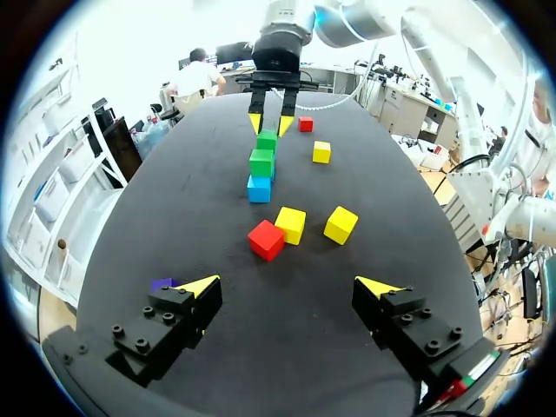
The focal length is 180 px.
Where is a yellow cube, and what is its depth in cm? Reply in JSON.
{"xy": [290, 221], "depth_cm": 21.2}
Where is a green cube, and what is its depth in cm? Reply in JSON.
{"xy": [261, 161], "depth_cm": 23.9}
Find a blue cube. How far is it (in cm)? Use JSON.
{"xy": [257, 184], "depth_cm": 24.9}
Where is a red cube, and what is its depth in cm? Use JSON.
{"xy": [267, 239], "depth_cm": 19.6}
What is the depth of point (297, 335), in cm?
15.5
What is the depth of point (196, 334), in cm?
6.1
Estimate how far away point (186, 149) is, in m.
0.375
